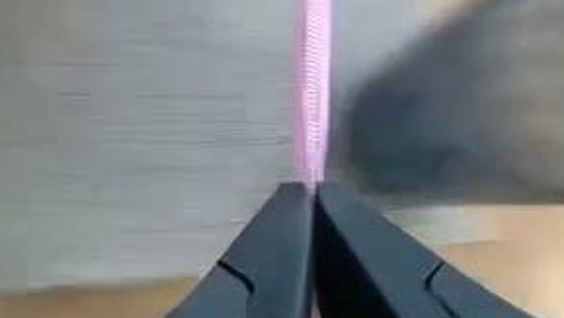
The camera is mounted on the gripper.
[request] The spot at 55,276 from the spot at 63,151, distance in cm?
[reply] 4.8 centimetres
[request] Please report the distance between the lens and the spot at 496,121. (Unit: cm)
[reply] 19.0 centimetres
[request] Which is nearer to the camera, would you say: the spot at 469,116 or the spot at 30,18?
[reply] the spot at 469,116
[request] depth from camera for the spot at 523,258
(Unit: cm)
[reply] 35.3 centimetres
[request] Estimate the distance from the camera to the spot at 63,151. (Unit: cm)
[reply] 24.7 centimetres
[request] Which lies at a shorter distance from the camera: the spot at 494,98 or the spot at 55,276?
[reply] the spot at 494,98
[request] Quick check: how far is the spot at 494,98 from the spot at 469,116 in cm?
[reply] 1.1 centimetres
